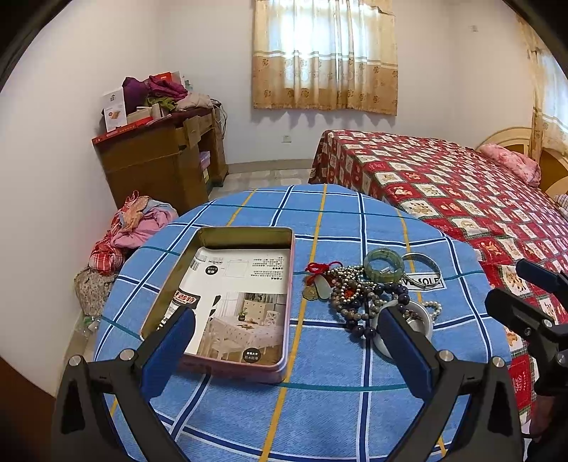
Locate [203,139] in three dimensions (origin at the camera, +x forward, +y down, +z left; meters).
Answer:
(1.629, -0.905, 0.718)

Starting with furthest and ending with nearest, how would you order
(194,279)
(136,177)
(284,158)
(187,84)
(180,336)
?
(284,158), (187,84), (136,177), (194,279), (180,336)

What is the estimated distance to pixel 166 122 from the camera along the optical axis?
87.5 centimetres

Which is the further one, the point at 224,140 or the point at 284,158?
the point at 284,158

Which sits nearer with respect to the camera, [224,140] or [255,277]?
[255,277]

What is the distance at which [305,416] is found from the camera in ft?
0.498

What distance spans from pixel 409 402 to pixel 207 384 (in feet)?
0.655

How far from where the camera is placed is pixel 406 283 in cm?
27.3

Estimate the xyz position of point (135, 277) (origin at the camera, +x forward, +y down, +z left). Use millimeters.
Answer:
(280, 51, 237)

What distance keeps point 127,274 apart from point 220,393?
0.804 feet

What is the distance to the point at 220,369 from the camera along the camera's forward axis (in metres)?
0.174

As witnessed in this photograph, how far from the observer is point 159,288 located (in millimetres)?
270

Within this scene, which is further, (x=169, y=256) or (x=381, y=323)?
(x=169, y=256)

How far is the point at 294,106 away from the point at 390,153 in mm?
1379

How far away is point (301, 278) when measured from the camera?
0.964 ft

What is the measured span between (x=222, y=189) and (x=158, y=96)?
106.8 cm

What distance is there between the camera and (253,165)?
7.354 feet

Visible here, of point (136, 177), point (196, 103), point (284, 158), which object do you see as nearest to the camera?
point (136, 177)

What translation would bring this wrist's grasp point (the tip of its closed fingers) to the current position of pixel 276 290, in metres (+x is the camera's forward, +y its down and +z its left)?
(0.147, 0.024, 0.013)

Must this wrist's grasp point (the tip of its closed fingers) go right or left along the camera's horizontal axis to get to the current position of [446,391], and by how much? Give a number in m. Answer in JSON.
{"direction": "right", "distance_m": 0.050}

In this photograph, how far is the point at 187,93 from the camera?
1226 millimetres

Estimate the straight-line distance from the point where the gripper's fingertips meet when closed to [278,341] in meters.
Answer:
0.114

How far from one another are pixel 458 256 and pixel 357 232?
0.181m

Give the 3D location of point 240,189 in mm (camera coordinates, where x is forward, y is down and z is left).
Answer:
(1929, -504, 419)

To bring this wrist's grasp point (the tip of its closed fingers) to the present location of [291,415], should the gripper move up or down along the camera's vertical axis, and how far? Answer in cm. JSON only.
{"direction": "down", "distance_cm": 11.9}

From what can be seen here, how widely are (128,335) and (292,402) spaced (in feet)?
0.686

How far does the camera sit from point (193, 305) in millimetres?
255
